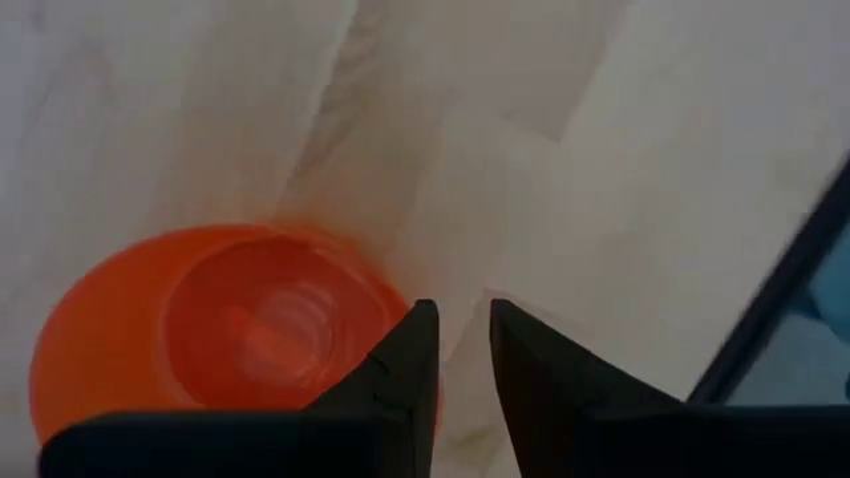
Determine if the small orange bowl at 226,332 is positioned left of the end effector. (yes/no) yes
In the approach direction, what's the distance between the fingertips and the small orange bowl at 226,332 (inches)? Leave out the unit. 1.8
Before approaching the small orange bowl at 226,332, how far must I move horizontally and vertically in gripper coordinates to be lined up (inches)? 3.5 left, then 1.3 down
